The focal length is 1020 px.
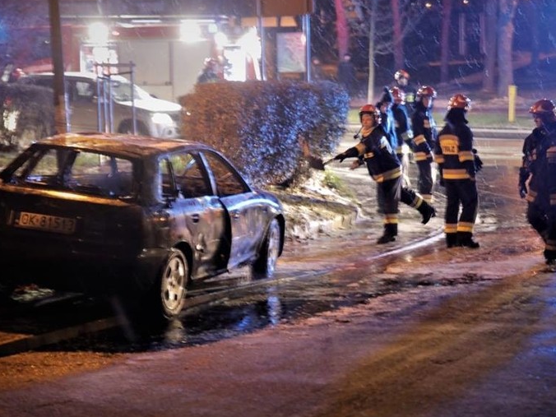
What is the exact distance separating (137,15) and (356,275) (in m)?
18.8

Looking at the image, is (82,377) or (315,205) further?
(315,205)

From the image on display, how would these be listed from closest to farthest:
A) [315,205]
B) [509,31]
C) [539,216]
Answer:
1. [539,216]
2. [315,205]
3. [509,31]

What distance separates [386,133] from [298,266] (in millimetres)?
3581

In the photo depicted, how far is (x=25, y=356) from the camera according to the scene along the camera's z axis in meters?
6.89

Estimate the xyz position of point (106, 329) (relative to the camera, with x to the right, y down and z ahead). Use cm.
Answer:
(-129, 91, 768)

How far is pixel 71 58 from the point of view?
28.4m

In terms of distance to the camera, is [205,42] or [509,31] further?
[509,31]

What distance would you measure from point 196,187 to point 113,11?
19995mm

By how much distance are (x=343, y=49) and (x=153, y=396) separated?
129 feet

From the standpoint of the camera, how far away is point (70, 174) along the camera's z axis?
8.23m

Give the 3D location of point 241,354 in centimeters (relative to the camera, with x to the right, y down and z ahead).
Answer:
(-25, 101, 701)

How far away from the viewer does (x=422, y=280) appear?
32.5ft

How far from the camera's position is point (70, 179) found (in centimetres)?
815

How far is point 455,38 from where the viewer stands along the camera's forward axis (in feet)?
177

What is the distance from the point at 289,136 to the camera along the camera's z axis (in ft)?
47.0

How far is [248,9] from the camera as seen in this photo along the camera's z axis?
2669 centimetres

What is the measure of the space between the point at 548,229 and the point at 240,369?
5.38m

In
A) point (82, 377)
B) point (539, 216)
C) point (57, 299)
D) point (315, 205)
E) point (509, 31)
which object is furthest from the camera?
point (509, 31)

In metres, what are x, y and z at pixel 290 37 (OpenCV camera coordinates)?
(0.26, -3.43, 20.42)

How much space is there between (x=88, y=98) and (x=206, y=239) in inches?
492

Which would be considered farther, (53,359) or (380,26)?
(380,26)

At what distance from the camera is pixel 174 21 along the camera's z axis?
27.5m
